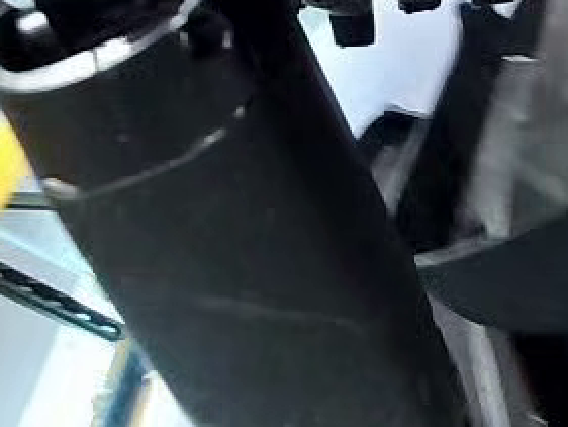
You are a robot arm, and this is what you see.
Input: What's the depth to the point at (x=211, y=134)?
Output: 65 mm
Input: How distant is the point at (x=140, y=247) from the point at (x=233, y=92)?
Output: 22 mm
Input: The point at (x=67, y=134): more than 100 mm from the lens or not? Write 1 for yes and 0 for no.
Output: 0
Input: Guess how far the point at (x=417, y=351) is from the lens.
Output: 89 mm
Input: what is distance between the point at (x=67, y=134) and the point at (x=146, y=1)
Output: 17 mm
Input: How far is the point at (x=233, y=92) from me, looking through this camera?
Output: 64 mm
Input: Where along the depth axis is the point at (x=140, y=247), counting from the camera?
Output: 73 mm
